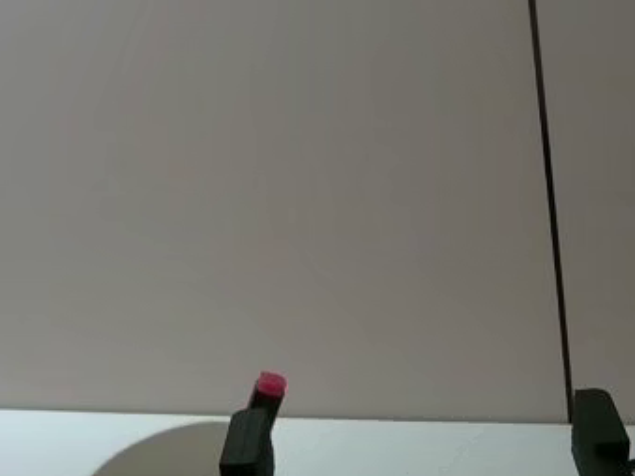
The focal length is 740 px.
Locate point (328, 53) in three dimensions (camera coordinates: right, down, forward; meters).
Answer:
(0.009, -0.134, 0.530)

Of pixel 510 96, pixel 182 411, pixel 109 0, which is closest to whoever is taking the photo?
pixel 510 96

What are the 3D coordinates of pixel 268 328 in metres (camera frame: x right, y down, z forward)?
(-0.038, 0.074, 0.619)

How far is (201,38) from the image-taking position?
56.0cm

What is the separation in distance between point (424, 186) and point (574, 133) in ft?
0.374

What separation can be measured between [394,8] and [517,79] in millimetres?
99

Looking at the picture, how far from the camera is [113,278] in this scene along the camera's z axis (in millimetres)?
657

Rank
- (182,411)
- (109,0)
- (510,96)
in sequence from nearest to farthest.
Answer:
(510,96), (109,0), (182,411)

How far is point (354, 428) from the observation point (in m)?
0.607

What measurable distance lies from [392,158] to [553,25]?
0.484 feet

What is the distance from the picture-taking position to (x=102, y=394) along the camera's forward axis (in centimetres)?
70.0

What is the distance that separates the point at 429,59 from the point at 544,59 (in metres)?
0.079

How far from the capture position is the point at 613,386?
0.542m

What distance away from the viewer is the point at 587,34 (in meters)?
0.463

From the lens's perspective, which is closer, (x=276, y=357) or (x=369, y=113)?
(x=369, y=113)

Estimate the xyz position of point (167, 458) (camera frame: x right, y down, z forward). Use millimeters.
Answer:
(-79, 118, 412)

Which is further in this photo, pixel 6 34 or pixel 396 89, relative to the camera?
pixel 6 34

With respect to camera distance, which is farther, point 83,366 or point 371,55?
point 83,366

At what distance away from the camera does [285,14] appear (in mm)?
532

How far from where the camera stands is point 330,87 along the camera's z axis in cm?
53.8

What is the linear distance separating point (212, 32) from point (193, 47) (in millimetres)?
20

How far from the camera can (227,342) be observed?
0.637m

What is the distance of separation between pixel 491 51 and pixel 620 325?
0.721ft
